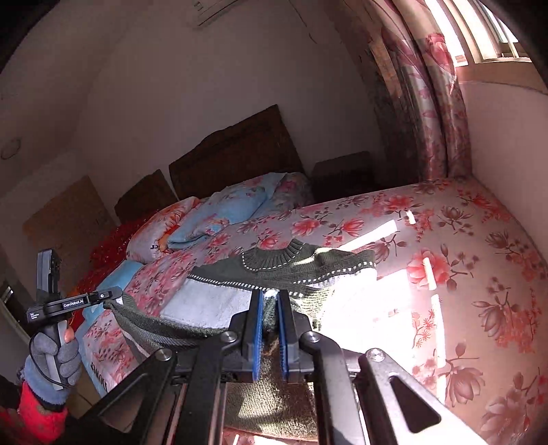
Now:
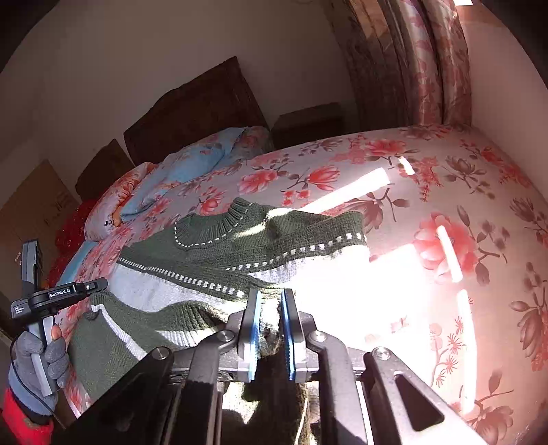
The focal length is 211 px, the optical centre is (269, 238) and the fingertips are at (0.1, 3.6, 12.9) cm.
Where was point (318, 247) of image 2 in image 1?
[347, 269]
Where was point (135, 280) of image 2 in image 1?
[210, 290]
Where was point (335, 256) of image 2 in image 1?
[356, 274]
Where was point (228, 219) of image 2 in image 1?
[287, 253]
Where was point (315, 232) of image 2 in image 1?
[346, 261]
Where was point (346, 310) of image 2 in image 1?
[361, 303]
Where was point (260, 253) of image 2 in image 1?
[311, 274]
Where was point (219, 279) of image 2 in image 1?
[287, 288]
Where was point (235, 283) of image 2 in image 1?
[297, 289]
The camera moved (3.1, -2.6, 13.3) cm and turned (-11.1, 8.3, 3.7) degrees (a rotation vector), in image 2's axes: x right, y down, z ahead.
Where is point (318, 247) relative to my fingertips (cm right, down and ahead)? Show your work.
Same point in image 1: (347, 269)
Lens distortion: too large to triangulate
Depth by eye ≈ 17.7 cm
Right of the camera = (x - centre x) * depth / focal length = (318 - 269) * 17.7 / 211 = 4.1 cm
Down from the camera = (y - centre y) * depth / focal length = (247 - 238) * 17.7 / 211 = 0.8 cm
Offset = (right, down, depth) - fingertips = (4.1, 0.8, 17.7) - (0.1, 3.6, 12.9) = (4.0, -2.8, 4.8) cm
Between the fingers? no
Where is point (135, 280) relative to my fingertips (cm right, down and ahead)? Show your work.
Same point in image 1: (210, 290)
Lens distortion: too large to triangulate
Depth by eye ≈ 26.7 cm
Right of the camera ≈ -20.2 cm
Down from the camera ≈ 6.2 cm
Offset = (right, down, depth) - fingertips = (-20.2, 6.2, 26.7) - (0.1, 3.6, 12.9) = (-20.3, 2.6, 13.8) cm
Between the fingers? no
